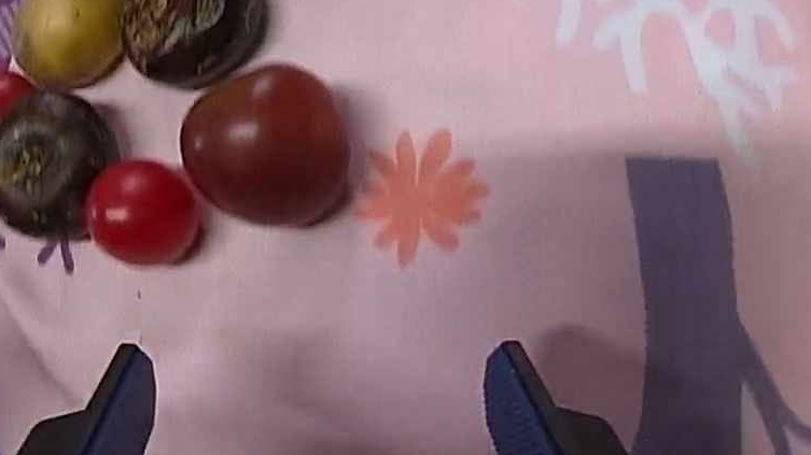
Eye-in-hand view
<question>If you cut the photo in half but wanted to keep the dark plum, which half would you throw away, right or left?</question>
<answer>right</answer>
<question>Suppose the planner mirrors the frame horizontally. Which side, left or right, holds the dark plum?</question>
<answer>right</answer>
